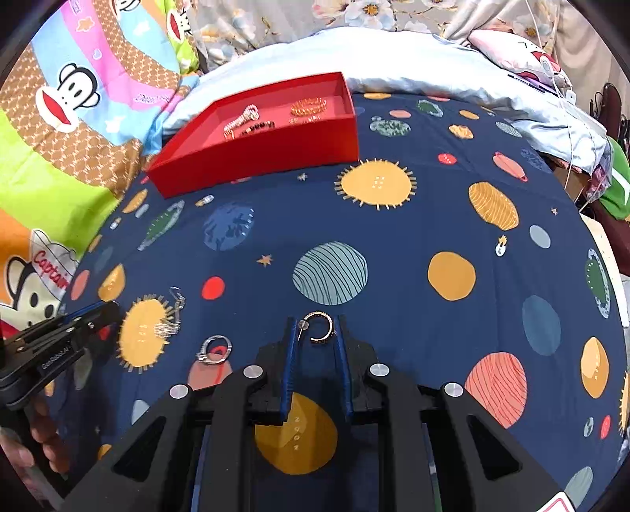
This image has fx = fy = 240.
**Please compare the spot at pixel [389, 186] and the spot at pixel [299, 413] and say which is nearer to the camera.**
the spot at pixel [299, 413]

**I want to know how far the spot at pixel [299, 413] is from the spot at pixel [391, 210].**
approximately 0.153 m

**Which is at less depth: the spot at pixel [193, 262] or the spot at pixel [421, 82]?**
the spot at pixel [193, 262]

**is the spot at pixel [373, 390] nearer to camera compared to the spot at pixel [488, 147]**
yes

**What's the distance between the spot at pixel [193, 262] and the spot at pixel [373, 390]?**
approximately 0.174 m

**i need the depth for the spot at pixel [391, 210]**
approximately 0.178 m

